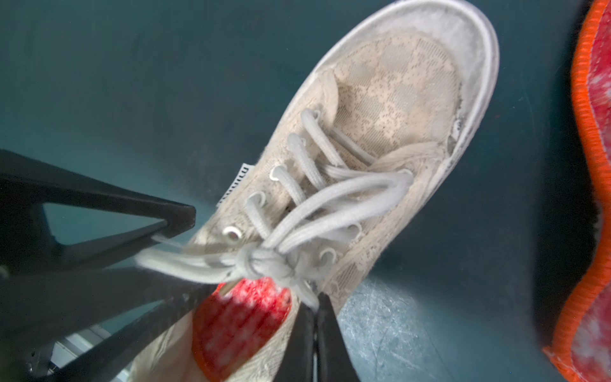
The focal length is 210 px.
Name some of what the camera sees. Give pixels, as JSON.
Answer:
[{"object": "red insole", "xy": [238, 324]}]

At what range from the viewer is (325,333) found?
7.3 centimetres

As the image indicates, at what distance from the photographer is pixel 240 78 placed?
0.182m

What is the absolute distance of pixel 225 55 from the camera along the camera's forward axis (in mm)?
186

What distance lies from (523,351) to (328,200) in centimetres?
15.3

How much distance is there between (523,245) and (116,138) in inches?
13.53

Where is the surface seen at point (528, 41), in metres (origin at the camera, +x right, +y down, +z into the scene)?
(0.138, -0.086, 0.133)

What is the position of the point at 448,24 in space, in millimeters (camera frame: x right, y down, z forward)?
(74, -80, 112)

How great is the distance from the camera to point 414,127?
12.7 cm

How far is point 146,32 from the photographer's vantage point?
0.685ft

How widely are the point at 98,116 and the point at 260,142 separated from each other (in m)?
0.187

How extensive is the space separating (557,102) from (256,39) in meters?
0.212

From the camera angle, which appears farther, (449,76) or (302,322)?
(449,76)

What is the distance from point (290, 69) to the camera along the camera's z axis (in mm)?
171

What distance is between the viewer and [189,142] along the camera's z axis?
19.2 cm

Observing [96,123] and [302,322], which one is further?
[96,123]

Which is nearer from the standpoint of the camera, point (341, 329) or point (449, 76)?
point (449, 76)

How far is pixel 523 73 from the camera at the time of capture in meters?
0.134
